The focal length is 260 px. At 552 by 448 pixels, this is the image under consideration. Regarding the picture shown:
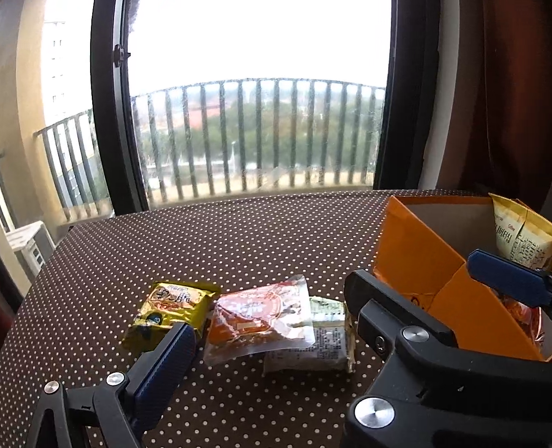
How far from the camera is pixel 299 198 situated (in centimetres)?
54.0

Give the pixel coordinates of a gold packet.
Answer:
(173, 312)

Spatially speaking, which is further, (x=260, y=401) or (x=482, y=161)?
(x=482, y=161)

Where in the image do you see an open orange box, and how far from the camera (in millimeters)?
(414, 245), 231 millimeters

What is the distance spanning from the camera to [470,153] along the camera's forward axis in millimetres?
579

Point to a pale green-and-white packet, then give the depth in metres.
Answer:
(321,346), 0.212 metres

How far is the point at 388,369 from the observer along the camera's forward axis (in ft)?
0.186

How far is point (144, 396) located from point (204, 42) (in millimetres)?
674

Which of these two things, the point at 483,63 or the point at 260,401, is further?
the point at 483,63

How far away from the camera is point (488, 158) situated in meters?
0.535

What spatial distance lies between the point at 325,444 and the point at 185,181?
67.8 centimetres

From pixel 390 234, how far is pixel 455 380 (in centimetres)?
24.5

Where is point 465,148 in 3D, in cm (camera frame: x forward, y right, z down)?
(57.3, 52.0, -22.9)

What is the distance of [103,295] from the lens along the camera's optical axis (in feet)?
1.012

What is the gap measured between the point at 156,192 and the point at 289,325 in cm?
61.7

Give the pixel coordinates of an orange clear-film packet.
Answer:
(257, 321)

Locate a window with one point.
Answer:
(253, 42)

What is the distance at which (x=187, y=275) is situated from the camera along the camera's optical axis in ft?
1.135

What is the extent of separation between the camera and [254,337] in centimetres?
20.5

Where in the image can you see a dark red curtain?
(507,63)

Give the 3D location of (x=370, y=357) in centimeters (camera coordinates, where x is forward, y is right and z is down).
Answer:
(23.1, 9.5, 13.6)

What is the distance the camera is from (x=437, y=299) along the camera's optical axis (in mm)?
191

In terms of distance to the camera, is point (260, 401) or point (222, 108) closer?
point (260, 401)
